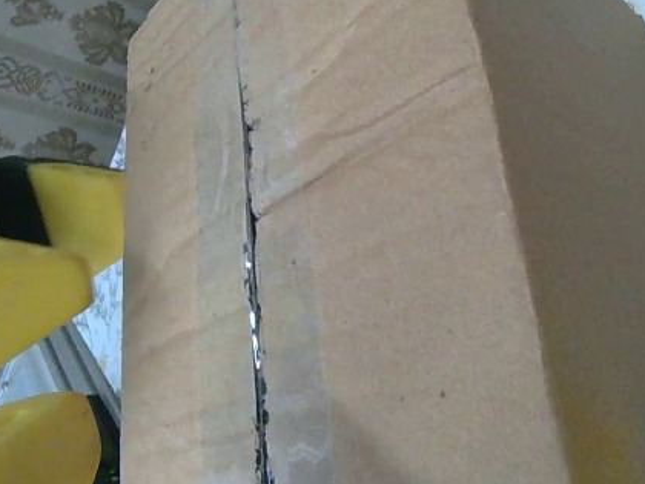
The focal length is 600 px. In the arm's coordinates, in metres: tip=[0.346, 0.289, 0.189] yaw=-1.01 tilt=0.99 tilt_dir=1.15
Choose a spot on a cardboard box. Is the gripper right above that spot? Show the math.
Cardboard box: at (504, 301)
Going straight down, the gripper lands at: (424, 416)
Error right in the image: about 0.016 m
Error up in the image: about 0.017 m
Image right, in the arm's axes = (cos(yaw), sin(yaw)) = (cos(-1.01), sin(-1.01)) = (0.532, -0.847)
Image up, in the arm's axes = (-sin(yaw), cos(yaw)) = (0.847, 0.532)
Move = error right * image right + error up * image up = 0.016 * (0.532, -0.847) + 0.017 * (0.847, 0.532) = (0.023, -0.005) m
Goal = tip + move = (0.346, 0.289) + (0.023, -0.005) = (0.369, 0.284) m
Length of the move = sqrt(0.023^2 + (-0.005)^2) = 0.024 m
Lined up (within 0.02 m)? 0.024 >= 0.02, so no
